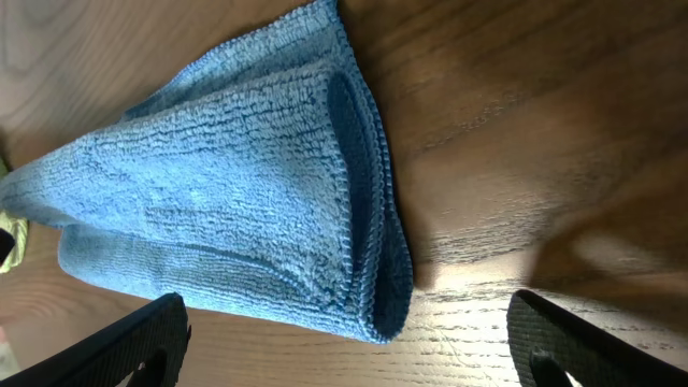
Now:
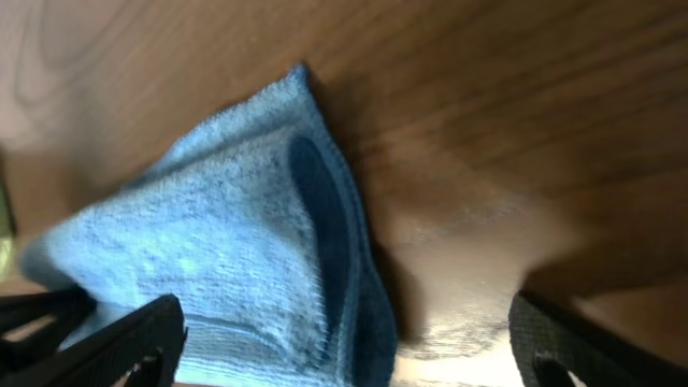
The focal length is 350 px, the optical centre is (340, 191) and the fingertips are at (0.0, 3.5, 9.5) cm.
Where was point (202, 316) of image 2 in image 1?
[214, 248]
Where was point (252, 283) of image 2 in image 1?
[270, 220]
